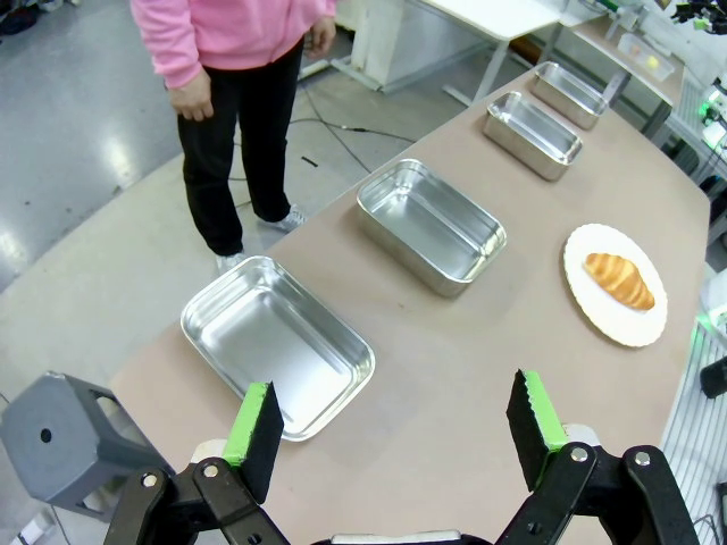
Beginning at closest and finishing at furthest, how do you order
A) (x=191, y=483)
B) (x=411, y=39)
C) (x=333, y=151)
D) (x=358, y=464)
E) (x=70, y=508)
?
(x=191, y=483)
(x=358, y=464)
(x=70, y=508)
(x=333, y=151)
(x=411, y=39)

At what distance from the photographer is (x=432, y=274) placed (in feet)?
1.611

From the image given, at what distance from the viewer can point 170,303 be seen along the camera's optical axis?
1.413m

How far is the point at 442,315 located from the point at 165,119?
197.3 centimetres

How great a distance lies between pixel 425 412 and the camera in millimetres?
444

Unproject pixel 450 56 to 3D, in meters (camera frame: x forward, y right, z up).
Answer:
(2.444, 0.582, 1.489)

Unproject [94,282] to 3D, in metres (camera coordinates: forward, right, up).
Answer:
(1.393, -1.063, -0.014)

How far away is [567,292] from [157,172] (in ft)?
5.795

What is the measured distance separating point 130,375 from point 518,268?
527 millimetres

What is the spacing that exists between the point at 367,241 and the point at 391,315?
10.8cm

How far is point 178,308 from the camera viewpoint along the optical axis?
1.409 meters

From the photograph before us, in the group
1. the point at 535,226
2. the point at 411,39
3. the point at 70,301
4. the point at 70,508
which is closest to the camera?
the point at 535,226

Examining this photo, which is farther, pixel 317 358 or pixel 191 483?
pixel 317 358

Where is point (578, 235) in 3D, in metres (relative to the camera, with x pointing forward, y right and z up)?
(0.607, 0.350, 0.070)

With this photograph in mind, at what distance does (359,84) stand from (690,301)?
81.77 inches

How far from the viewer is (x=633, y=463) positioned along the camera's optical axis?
8.1 cm

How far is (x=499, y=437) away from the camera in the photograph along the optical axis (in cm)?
44.0

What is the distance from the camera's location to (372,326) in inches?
19.12

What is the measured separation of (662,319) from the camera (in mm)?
556

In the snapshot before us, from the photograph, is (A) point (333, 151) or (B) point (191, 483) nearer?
(B) point (191, 483)

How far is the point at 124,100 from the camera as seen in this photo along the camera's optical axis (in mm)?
1911

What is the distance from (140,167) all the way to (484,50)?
8.303ft

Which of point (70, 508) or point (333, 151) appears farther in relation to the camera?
point (333, 151)
